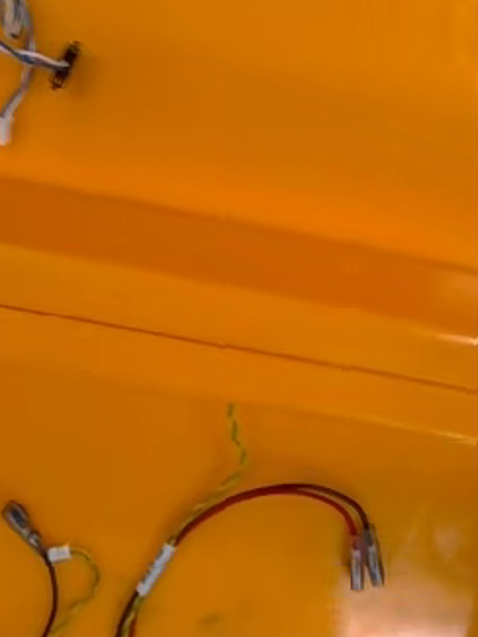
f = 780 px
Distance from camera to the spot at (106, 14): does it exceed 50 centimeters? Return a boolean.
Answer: false
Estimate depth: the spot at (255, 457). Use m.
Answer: 0.27 meters
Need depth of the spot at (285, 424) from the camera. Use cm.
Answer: 27 centimeters
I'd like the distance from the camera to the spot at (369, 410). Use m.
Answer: 0.20 meters
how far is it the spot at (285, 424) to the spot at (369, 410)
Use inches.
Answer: 3 inches
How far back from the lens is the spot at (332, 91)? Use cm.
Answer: 24 centimeters
